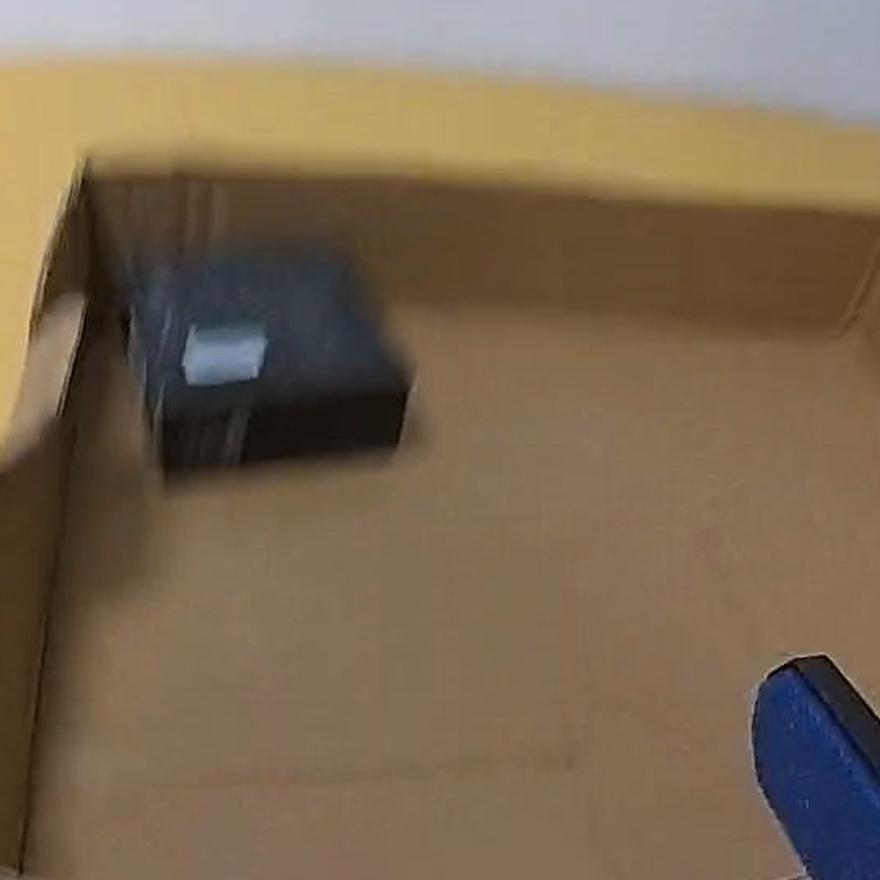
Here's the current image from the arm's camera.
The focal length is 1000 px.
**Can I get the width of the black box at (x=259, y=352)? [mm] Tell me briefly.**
The width of the black box at (x=259, y=352) is 101 millimetres.

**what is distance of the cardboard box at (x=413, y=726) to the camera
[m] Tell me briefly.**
Looking through the camera, the cardboard box at (x=413, y=726) is about 0.30 metres away.

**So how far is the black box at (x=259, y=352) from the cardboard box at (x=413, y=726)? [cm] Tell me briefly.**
From the black box at (x=259, y=352) to the cardboard box at (x=413, y=726) it is 16 centimetres.

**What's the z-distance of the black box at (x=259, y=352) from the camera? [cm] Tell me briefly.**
The z-distance from the camera to the black box at (x=259, y=352) is 39 centimetres.

